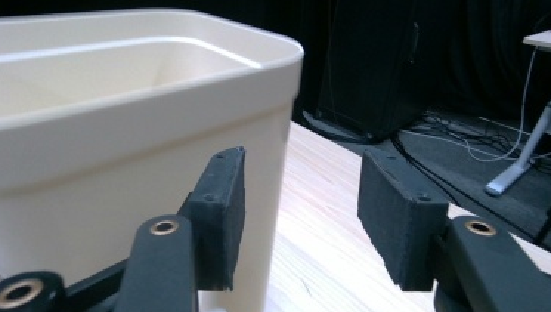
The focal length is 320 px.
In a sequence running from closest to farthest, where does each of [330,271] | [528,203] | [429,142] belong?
[330,271], [528,203], [429,142]

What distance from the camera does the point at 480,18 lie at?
1866mm

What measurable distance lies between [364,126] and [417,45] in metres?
0.528

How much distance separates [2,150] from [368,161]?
117 mm

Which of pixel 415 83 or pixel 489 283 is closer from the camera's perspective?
pixel 489 283

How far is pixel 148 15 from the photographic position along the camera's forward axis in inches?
10.01

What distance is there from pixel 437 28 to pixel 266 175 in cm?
196.1

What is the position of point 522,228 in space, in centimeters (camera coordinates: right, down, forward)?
(108.2, 31.7, 140.1)

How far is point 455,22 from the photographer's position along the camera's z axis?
1.951m

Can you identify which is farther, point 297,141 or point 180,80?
point 297,141

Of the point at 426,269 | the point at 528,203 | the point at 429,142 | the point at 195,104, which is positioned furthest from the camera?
the point at 429,142

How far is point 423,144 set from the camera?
6.560 feet

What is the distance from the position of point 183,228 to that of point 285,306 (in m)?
0.338

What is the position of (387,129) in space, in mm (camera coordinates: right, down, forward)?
(669, -159, 1911)

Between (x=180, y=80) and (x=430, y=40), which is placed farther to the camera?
(x=430, y=40)

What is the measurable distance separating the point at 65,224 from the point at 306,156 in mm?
538

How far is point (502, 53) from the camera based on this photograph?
1.830m

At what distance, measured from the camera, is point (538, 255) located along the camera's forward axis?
450 millimetres

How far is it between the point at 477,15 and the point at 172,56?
2177mm

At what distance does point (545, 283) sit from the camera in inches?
2.11

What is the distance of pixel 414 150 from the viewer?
193.7cm

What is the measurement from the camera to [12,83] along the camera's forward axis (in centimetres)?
21.4

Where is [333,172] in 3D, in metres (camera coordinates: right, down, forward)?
(0.107, 0.030, 0.596)
